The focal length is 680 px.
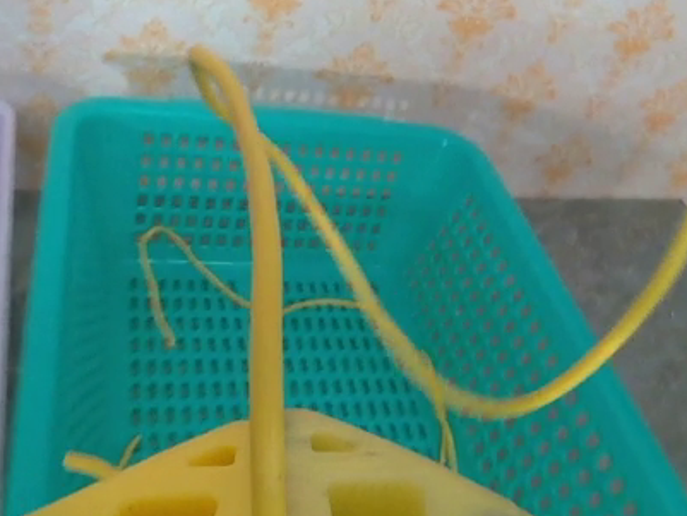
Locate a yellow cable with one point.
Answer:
(259,302)

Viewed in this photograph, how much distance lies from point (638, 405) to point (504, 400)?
0.149 m

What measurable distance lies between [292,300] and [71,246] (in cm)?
17.0

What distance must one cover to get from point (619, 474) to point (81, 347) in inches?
9.56

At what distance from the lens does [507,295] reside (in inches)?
15.15

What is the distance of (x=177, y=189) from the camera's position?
1.324 feet

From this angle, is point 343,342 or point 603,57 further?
point 603,57

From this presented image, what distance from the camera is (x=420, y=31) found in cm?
46.1

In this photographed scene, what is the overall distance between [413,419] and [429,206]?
137 millimetres

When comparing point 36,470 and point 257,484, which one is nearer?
point 257,484

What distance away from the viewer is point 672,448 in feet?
1.501

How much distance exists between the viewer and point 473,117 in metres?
0.533

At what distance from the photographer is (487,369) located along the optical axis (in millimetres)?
394

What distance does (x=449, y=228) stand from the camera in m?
0.437

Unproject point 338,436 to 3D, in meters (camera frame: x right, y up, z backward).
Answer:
(-0.001, -0.022, -0.084)

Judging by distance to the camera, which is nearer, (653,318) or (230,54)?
(230,54)

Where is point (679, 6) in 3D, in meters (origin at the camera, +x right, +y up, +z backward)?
(0.247, 0.186, -0.506)

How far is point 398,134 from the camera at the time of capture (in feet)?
1.400
